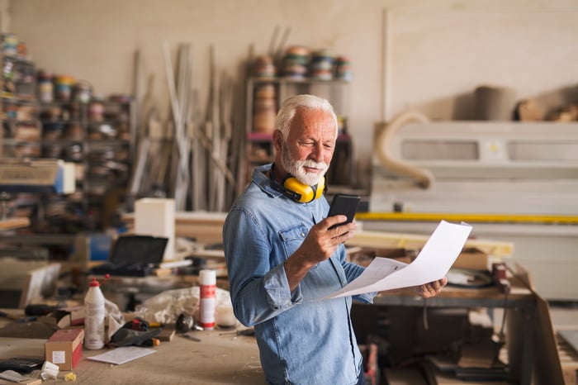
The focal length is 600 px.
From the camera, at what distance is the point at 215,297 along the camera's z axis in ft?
8.50

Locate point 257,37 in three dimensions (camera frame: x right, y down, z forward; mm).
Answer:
(-380, -1849, 7141)

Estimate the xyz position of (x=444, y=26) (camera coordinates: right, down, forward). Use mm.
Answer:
(1797, -1921, 6902)

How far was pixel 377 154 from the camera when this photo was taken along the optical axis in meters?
6.07

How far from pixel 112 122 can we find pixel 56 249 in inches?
65.0

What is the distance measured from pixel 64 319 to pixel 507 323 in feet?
8.28

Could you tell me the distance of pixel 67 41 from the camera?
7367mm

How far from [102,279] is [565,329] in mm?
2626

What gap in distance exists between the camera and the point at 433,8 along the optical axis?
22.6 ft

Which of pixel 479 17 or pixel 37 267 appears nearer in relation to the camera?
pixel 37 267

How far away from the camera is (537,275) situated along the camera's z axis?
5887mm

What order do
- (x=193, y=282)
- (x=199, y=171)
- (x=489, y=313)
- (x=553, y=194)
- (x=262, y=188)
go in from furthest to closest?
(x=199, y=171) > (x=553, y=194) > (x=489, y=313) > (x=193, y=282) > (x=262, y=188)

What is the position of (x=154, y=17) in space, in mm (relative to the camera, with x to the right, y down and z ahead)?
(-1627, -2118, 7250)

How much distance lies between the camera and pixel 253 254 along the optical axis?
158 cm

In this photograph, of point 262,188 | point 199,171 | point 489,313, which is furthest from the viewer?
point 199,171

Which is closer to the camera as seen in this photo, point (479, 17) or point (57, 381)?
point (57, 381)

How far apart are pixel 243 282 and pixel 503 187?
16.4 feet

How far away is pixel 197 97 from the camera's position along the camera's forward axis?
7.23m

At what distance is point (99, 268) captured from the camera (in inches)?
120

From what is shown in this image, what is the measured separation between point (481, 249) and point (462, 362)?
27.9 inches

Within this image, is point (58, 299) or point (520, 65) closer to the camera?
point (58, 299)

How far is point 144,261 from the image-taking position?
10.6ft

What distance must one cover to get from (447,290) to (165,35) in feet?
17.6
